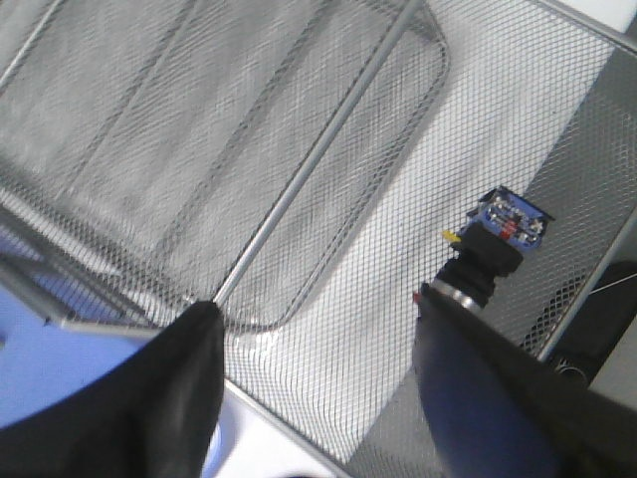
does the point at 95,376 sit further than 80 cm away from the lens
nope
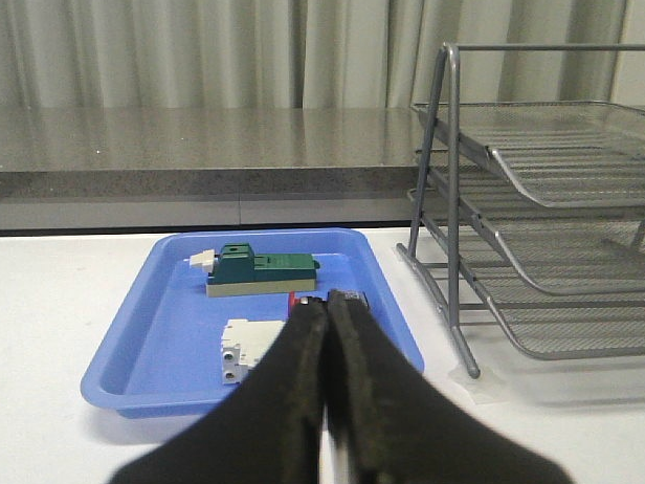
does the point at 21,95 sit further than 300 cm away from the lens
nope
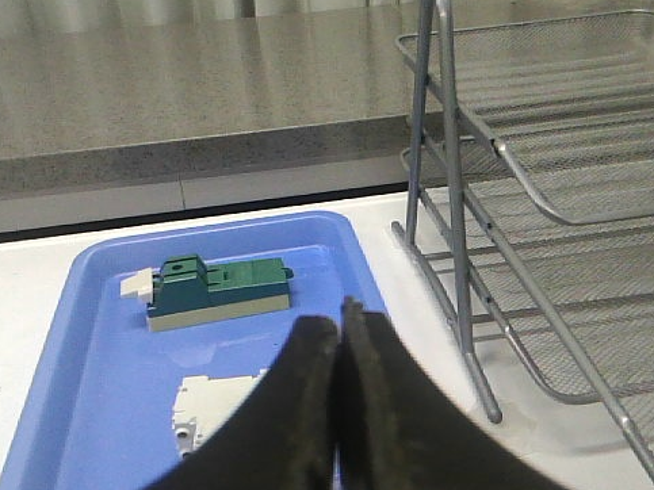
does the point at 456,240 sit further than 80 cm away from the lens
nope
